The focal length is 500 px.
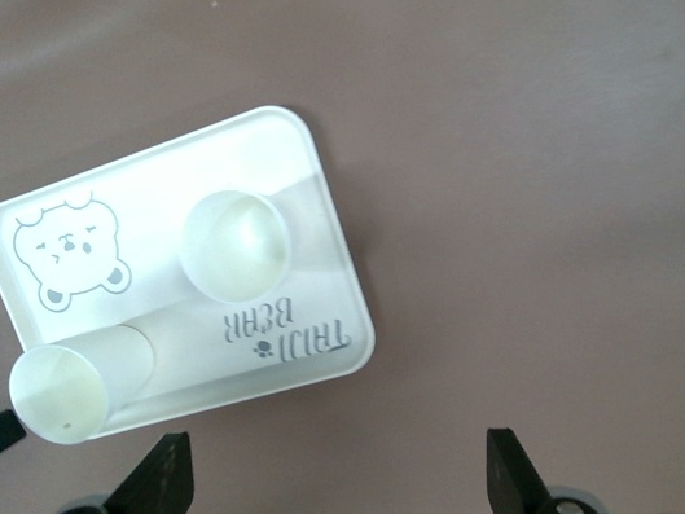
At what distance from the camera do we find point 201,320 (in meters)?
0.433

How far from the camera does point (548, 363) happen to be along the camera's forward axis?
1.266 feet

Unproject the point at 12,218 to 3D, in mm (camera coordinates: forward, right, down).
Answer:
(447, -285, -34)

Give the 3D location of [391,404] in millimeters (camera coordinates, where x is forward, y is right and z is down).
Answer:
(415, 41, 123)

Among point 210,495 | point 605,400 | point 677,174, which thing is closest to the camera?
point 677,174

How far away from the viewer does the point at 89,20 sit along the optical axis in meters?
0.411

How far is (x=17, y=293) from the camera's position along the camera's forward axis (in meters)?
0.459

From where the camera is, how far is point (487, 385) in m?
0.398

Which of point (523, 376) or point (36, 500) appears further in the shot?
point (36, 500)

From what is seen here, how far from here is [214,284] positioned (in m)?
0.364

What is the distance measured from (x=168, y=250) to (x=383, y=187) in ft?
0.618

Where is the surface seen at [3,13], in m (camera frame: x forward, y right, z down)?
(0.423, -0.276, -0.199)

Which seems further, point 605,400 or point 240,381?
point 240,381

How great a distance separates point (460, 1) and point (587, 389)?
1.019 ft

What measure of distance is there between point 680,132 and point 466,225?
0.166 meters

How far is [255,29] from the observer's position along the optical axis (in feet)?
1.275

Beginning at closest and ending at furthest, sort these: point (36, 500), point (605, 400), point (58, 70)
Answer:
1. point (605, 400)
2. point (58, 70)
3. point (36, 500)

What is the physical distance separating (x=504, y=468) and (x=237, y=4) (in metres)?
0.382

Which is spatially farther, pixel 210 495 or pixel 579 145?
pixel 210 495

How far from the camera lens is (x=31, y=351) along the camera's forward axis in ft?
1.182

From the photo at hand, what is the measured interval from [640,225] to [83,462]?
0.525 m

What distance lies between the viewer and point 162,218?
42.5 centimetres

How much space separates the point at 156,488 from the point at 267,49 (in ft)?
1.119
